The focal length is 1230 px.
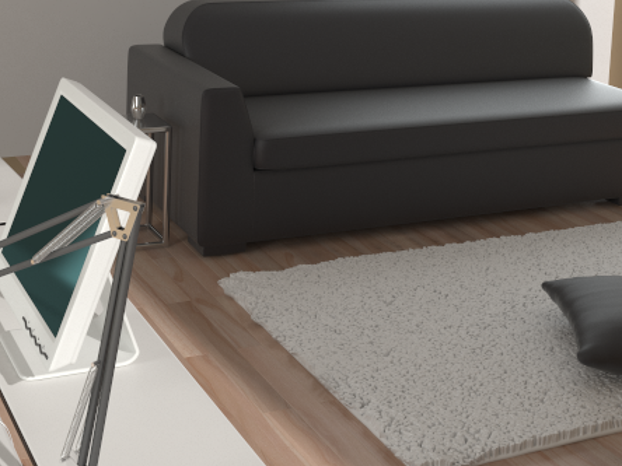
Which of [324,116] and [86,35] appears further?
[86,35]

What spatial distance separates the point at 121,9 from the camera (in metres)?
5.87

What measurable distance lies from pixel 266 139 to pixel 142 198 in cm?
91

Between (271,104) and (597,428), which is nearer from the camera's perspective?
(597,428)

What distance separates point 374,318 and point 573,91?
1.89 meters

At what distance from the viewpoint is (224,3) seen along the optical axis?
17.0 ft

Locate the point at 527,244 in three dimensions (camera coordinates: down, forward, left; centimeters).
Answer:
(4, 488, -84)

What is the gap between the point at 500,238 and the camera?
4.93 metres

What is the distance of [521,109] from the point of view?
16.8ft

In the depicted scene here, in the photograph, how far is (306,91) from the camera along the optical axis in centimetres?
523

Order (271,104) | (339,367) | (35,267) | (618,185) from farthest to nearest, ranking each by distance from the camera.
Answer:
(618,185) > (271,104) > (339,367) > (35,267)

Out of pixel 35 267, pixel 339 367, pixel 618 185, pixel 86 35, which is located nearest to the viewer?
pixel 35 267

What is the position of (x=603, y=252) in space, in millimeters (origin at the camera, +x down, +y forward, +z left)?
(73, 4812, -1120)

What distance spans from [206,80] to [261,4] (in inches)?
31.5

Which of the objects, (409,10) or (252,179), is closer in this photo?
(252,179)

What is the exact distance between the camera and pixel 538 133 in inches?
201

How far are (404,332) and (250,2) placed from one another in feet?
6.08

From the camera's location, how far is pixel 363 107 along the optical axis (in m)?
5.03

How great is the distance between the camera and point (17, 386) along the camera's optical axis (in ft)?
6.85

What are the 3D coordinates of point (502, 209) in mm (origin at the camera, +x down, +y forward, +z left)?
(-99, 5185, -794)

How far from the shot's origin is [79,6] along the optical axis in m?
5.78

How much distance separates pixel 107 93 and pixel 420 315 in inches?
96.2

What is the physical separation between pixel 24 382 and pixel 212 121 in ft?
8.10
